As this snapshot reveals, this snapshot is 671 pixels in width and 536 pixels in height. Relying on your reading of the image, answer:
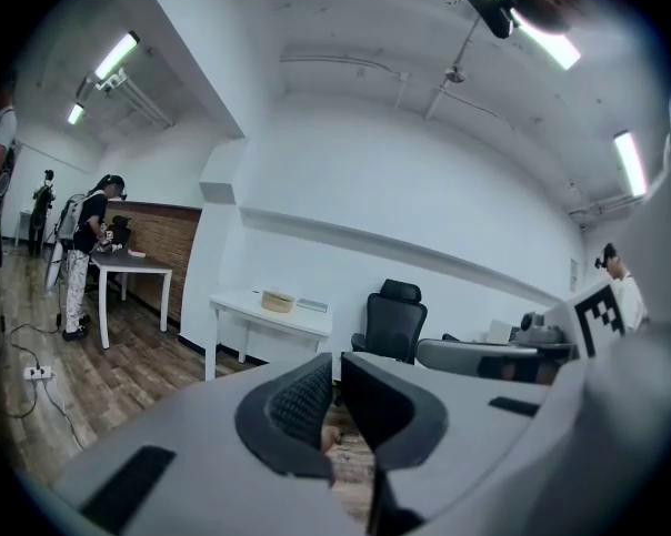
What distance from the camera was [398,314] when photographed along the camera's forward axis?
128.9 centimetres

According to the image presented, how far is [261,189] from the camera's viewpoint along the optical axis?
136.8 cm

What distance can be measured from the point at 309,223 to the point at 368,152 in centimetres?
87.8

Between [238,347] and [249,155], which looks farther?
[238,347]

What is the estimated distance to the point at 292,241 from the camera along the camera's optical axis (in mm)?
1499

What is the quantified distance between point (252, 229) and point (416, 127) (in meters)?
2.036

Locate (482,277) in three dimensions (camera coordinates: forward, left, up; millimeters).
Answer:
(1433, -1545, -108)

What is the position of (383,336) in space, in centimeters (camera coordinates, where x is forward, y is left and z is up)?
(125.5, -38.5, -55.0)

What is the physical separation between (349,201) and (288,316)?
1.019 meters

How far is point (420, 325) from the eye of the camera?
1266 millimetres

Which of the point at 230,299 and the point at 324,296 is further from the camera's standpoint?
the point at 324,296

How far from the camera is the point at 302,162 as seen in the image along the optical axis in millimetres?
1375

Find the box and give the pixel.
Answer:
[276, 301]

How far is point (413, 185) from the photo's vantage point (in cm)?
134.8

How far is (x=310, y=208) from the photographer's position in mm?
1349

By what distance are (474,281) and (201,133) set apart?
376.9cm

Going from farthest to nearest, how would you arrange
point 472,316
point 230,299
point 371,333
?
point 472,316
point 371,333
point 230,299

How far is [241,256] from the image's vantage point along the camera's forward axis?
1.504 m
